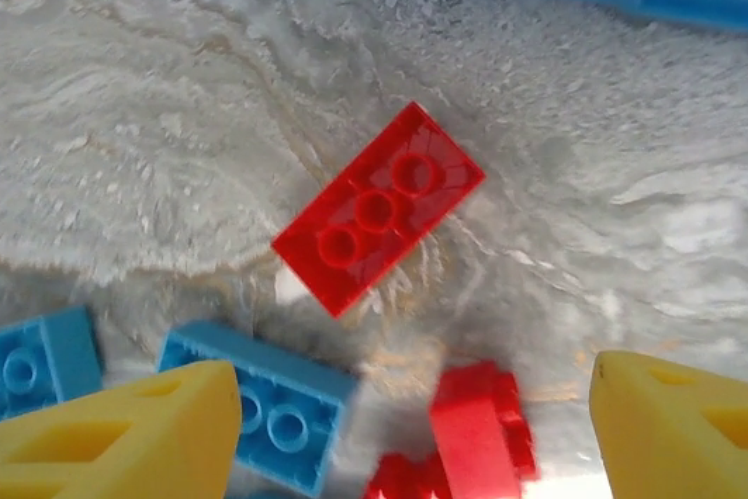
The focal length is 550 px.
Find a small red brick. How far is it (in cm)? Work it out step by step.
Position in the image: (477, 430)
Endpoints: (439, 451), (528, 424)
Apparent size = sqrt((528 - 439)**2 + (451 - 424)**2) = 93 px
Actual size ~ 2.7 cm
Depth = focal length * actual size / apparent size = 550 * 2.7 / 93 = 16.0 cm
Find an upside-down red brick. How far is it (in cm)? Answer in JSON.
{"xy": [380, 207], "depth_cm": 16.9}
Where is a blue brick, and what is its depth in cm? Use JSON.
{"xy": [273, 402], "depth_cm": 17.5}
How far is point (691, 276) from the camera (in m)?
0.171
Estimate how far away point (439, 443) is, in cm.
15.3
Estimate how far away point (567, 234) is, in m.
0.178
